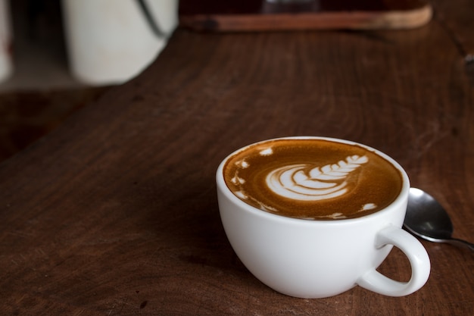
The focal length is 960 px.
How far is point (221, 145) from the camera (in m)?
0.70
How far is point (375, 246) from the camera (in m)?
0.50
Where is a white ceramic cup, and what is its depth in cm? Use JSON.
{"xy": [322, 246], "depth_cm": 49.3}
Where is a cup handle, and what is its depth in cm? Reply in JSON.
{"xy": [413, 257], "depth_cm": 48.4}
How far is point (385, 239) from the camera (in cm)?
49.4
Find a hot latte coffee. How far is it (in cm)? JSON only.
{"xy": [313, 179], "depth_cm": 54.2}
